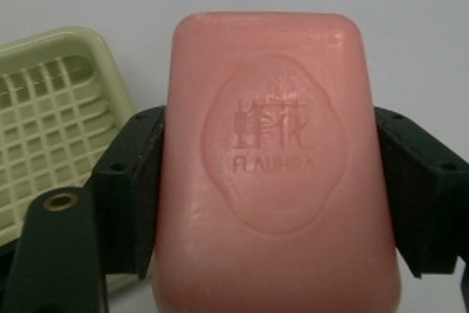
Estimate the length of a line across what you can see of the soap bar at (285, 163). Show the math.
True size ≈ 4.9 cm
Endpoints: (163, 163), (379, 163)
Apparent size = 379 - 163 = 216 px
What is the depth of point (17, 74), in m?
0.18
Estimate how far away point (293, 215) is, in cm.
7.5
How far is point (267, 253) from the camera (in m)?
0.07
